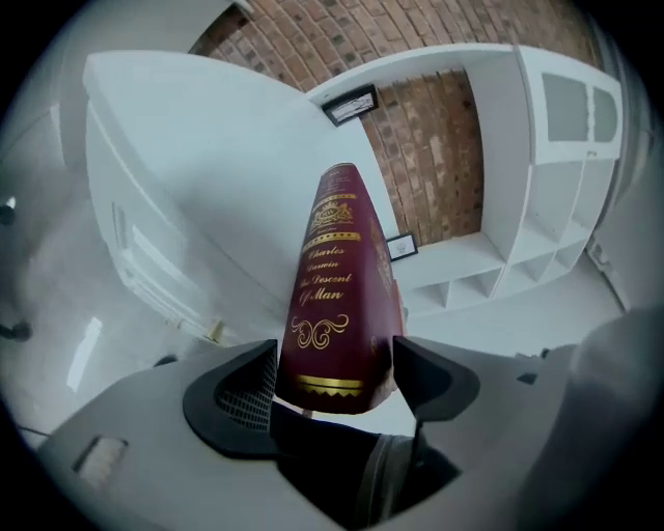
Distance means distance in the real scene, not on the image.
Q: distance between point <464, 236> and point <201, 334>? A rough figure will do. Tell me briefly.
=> About 38 in, straight-line.
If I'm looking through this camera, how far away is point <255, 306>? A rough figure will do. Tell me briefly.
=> 8 in.
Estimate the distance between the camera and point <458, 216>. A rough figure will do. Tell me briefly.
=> Approximately 26 in.
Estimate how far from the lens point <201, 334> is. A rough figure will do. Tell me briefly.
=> Estimated at 5 in.
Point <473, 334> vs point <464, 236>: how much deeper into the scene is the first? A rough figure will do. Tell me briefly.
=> Around 6 in, I think.
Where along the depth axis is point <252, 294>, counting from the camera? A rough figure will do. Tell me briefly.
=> About 8 in from the camera.
